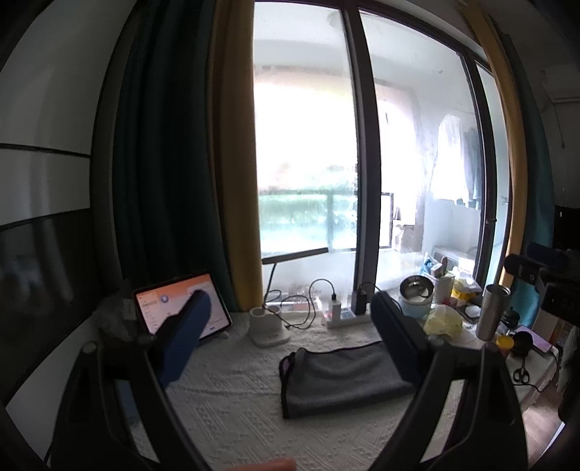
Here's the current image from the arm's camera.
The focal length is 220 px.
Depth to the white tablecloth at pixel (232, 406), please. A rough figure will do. Approximately 320mm.
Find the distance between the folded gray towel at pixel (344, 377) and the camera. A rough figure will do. 392mm or so.
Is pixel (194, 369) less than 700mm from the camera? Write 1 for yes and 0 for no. 1
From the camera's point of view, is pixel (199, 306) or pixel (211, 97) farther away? That would be pixel (211, 97).
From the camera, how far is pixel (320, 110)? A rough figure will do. The camera is 688mm from pixel (320, 110).
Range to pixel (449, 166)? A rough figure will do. Its depth is about 818mm.
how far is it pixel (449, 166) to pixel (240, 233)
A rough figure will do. Just about 984mm.
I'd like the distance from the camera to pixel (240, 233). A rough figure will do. It's roughly 594mm from the lens.
